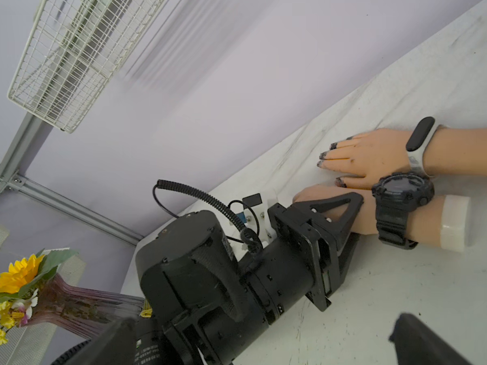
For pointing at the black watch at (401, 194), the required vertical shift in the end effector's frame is down.
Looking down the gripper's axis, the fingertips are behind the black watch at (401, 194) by 0.16 metres.
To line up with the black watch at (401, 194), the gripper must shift right.
